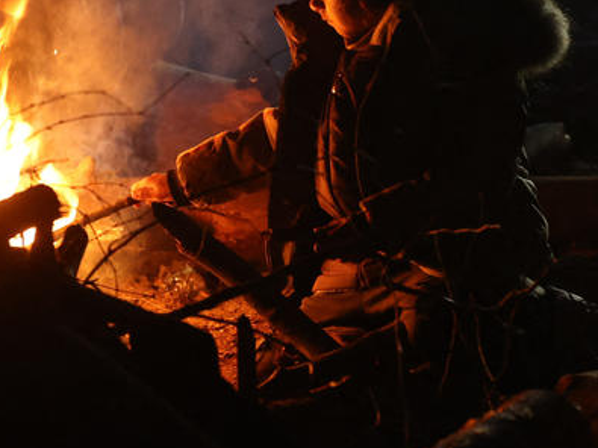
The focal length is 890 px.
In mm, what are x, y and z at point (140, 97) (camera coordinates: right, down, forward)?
(-1429, -1134, 7873)

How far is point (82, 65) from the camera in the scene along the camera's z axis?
7.56 meters

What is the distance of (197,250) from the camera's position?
4390mm

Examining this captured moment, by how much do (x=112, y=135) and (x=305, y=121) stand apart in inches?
122

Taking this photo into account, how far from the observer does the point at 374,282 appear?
14.9 feet

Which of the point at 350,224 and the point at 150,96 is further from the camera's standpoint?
the point at 150,96

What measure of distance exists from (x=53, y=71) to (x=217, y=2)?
322cm

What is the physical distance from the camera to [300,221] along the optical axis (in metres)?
4.75

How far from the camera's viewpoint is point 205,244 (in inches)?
172

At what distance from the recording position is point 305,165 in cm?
433

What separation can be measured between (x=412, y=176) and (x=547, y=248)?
0.85 meters

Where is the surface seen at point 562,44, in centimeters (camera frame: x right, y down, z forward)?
(122, -84, 418)

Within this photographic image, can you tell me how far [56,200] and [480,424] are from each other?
63.7 inches

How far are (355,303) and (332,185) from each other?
67cm

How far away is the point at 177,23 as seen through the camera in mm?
8952

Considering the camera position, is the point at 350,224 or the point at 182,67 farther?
the point at 182,67

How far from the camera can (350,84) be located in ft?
13.6

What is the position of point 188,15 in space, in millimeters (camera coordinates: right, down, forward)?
(-1229, -2309, 9712)

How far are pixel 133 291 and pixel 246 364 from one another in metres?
2.99

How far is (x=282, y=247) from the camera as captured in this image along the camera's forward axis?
15.5ft
